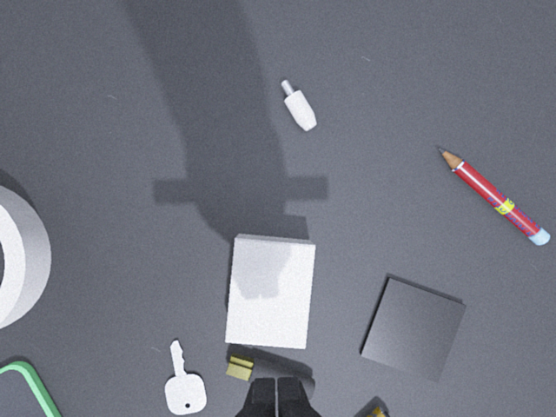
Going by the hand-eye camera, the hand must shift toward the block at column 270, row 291 up.
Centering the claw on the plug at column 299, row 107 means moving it 1.5 centimetres to the right and 14.0 centimetres up.
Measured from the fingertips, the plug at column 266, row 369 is 8.4 centimetres away.
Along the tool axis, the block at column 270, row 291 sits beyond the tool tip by 6.4 centimetres.
